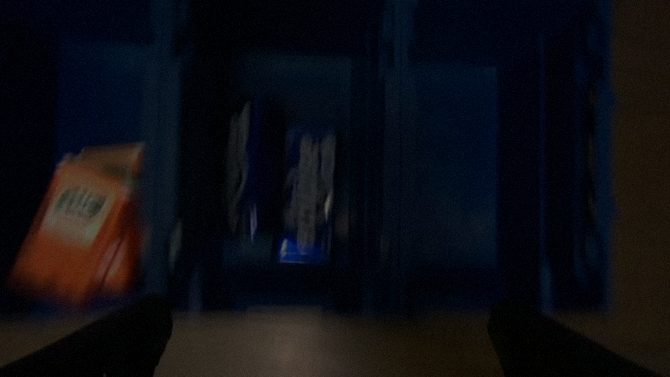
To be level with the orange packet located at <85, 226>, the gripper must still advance 61 mm.
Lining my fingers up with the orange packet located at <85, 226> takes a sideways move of 121 mm to the left.
